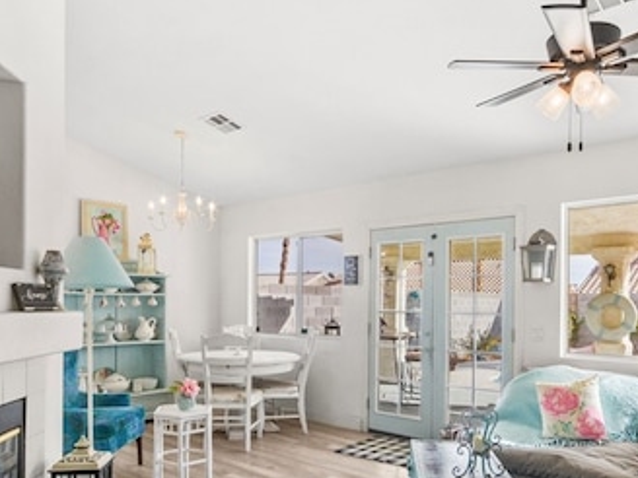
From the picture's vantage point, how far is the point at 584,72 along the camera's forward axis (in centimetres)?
208

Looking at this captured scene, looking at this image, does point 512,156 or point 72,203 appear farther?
point 72,203

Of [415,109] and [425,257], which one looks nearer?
[415,109]

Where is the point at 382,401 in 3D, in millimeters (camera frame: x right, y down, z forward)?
(618, 1583, 5078)

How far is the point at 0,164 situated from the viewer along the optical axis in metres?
2.45

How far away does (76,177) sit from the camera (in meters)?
5.35

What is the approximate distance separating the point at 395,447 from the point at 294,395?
114 centimetres

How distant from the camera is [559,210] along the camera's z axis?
423 centimetres

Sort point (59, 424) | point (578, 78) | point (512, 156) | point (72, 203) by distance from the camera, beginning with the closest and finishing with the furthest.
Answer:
point (578, 78) → point (59, 424) → point (512, 156) → point (72, 203)

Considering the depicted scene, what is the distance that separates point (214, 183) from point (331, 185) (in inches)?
52.3

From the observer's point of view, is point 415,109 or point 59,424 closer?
point 59,424

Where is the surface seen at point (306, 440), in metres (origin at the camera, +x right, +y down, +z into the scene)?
(-0.11, 1.85, 4.78)

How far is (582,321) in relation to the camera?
4.13 metres

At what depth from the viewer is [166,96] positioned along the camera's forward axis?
4.29 m

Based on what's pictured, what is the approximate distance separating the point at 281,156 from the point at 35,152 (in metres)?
2.73

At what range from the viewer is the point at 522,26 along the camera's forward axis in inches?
112

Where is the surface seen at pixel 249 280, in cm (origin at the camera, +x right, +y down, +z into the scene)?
(-79, 51, 633)

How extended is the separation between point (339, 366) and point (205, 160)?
2.44 meters

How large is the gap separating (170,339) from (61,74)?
356 cm

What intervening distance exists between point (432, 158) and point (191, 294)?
10.5 feet

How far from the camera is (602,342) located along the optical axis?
4.01 m

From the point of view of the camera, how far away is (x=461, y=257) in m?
4.75

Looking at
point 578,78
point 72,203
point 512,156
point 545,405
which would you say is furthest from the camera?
point 72,203
